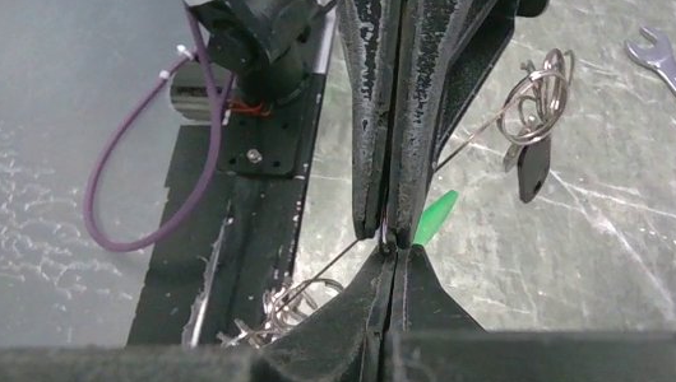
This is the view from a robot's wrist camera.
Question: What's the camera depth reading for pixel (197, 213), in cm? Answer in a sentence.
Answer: The depth is 50.6 centimeters.

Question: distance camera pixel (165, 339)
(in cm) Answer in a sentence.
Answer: It's roughly 46.1 centimeters from the lens.

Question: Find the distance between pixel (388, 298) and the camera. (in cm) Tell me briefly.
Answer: About 10.3 centimeters.

